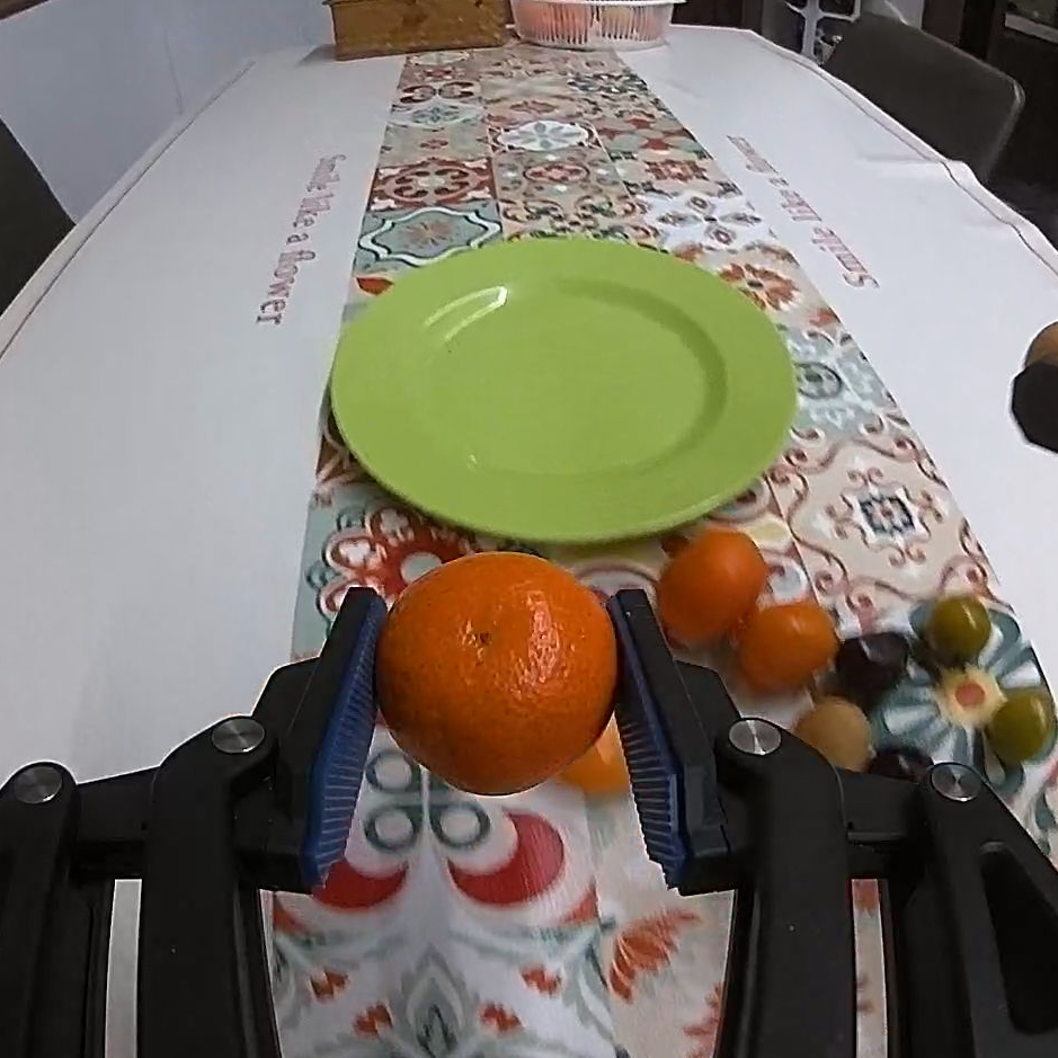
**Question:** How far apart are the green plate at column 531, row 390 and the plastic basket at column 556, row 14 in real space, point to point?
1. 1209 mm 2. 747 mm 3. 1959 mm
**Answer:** 2

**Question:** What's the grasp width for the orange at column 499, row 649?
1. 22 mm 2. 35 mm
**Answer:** 2

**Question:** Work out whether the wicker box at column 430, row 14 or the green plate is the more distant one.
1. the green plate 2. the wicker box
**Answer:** 2

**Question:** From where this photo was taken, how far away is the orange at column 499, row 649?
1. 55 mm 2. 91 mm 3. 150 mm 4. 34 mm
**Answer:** 2

